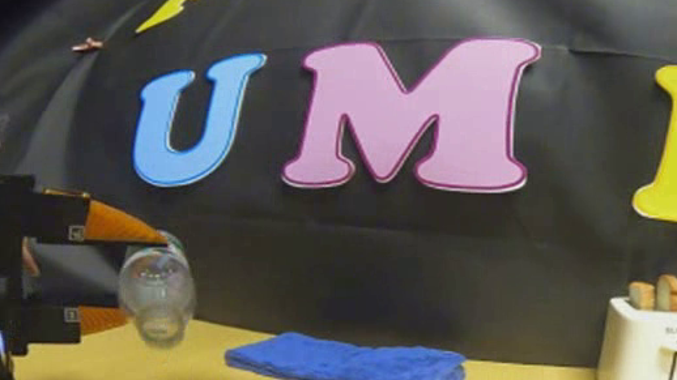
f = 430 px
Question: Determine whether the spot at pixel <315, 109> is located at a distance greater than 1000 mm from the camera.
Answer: No.

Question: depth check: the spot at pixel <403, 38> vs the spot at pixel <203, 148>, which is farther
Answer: The spot at pixel <203, 148>.

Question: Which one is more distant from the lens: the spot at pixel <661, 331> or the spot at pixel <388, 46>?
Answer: The spot at pixel <388, 46>.

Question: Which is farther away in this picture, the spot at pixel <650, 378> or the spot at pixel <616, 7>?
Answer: The spot at pixel <616, 7>.

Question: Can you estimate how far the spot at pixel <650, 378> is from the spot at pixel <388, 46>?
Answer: 711 mm.

